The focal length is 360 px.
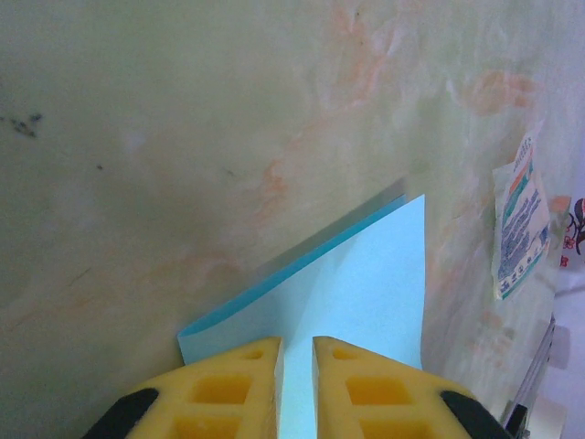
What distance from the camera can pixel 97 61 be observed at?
0.184 feet

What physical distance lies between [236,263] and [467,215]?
0.507 ft

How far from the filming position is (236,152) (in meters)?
0.078

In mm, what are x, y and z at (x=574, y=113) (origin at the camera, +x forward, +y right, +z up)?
(402, 319, 119)

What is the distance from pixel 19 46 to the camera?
0.049 meters

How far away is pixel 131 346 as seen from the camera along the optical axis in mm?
68

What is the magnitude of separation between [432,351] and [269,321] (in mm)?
133

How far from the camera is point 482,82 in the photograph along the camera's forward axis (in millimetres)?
178

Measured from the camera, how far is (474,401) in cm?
6.0

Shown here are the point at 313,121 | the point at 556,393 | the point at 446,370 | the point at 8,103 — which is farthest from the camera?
the point at 556,393

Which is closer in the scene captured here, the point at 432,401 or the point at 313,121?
the point at 432,401

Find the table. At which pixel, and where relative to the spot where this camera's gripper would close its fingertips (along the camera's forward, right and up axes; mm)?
(165, 136), offset (-29, -25, 45)

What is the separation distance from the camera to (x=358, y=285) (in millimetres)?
121

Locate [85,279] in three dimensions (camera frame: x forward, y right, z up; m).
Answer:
(0.060, -0.035, -0.010)

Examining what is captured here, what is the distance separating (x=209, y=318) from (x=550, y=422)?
63.2 cm

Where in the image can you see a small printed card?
(519, 219)

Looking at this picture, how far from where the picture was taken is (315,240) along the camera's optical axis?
0.338 ft

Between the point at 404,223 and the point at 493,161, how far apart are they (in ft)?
0.363

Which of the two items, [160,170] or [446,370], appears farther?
[446,370]
